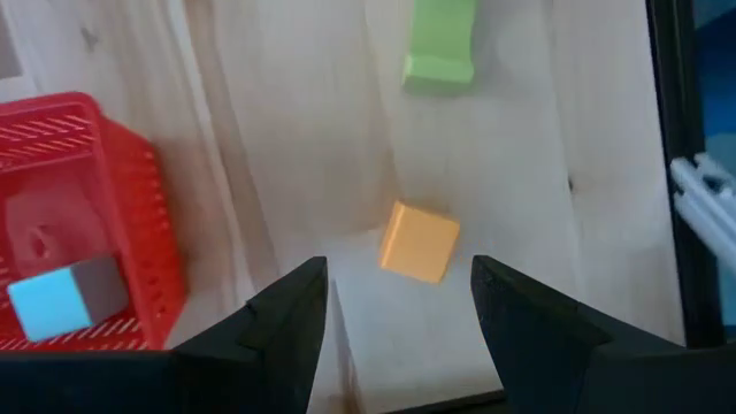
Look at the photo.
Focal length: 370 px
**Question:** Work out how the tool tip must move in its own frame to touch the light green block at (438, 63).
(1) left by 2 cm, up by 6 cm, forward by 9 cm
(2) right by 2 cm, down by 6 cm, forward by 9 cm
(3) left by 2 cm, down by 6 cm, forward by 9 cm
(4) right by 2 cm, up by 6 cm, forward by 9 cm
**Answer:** (4) right by 2 cm, up by 6 cm, forward by 9 cm

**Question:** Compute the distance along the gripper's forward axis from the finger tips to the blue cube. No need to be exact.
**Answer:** 5 cm

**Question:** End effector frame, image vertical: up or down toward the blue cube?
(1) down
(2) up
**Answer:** (1) down

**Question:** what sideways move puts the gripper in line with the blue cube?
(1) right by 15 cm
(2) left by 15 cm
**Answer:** (2) left by 15 cm

